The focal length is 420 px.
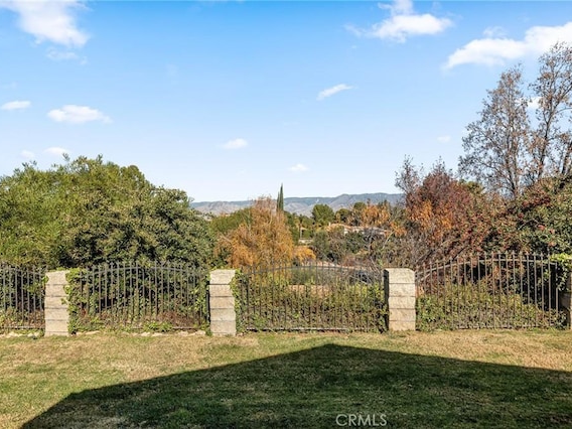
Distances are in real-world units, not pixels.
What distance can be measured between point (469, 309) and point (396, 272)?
1911 mm

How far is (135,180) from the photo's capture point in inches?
919

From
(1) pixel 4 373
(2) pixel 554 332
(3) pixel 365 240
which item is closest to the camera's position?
(1) pixel 4 373

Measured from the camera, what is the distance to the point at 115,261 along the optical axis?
1003 cm

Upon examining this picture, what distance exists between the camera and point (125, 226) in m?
10.0

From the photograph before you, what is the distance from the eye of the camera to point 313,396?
541cm

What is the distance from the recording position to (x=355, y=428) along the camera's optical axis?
4.53 metres

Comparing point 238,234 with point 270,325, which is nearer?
point 270,325

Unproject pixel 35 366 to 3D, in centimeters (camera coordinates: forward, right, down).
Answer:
(696, -420, 254)

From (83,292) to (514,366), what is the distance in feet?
27.4

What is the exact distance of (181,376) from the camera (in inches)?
249

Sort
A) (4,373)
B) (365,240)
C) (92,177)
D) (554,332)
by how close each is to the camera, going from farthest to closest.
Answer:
(92,177) → (365,240) → (554,332) → (4,373)

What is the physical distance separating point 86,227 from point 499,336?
372 inches

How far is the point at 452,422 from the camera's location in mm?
4595

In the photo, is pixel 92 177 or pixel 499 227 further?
pixel 92 177

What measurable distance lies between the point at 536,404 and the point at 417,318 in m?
3.56

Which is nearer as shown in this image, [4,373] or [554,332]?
[4,373]

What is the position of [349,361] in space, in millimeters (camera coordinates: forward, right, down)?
(6841, 1050, 2410)

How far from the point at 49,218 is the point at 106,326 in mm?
4977

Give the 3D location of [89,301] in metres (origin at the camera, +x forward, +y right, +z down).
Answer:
(9.00, -4.27, 1.89)

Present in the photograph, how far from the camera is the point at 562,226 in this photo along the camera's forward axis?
10488 mm

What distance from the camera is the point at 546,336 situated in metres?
8.04

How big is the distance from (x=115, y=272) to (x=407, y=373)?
6714 mm
